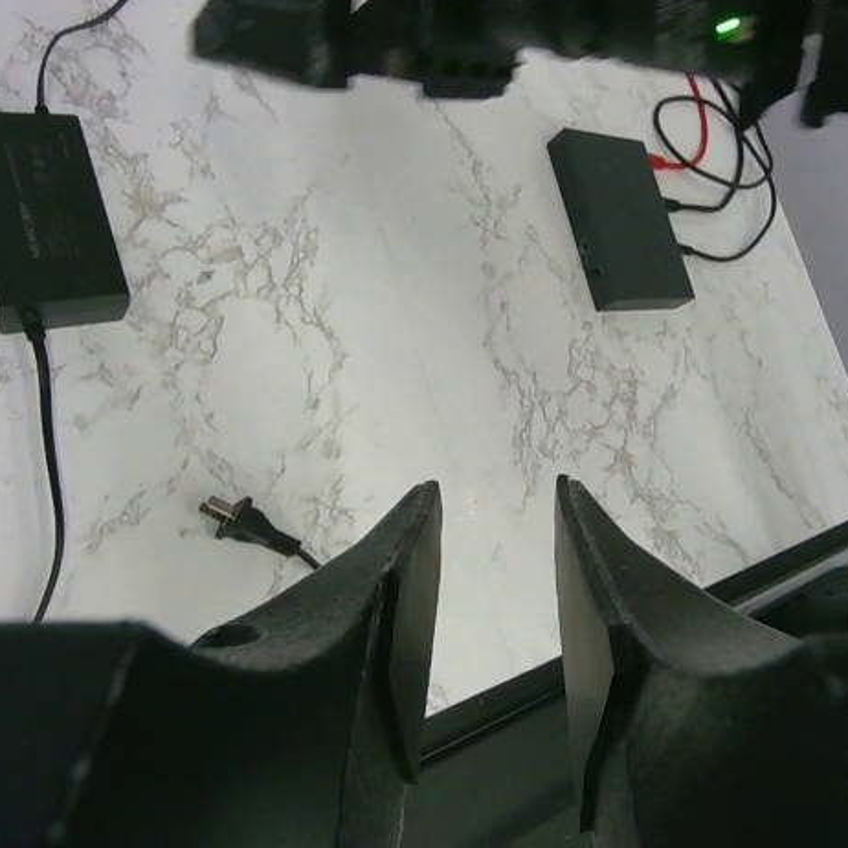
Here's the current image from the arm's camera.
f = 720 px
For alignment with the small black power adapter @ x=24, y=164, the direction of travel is left.
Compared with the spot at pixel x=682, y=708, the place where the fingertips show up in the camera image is higher.
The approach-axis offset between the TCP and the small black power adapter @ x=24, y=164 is 241 mm.
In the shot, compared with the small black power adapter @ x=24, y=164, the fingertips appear lower.
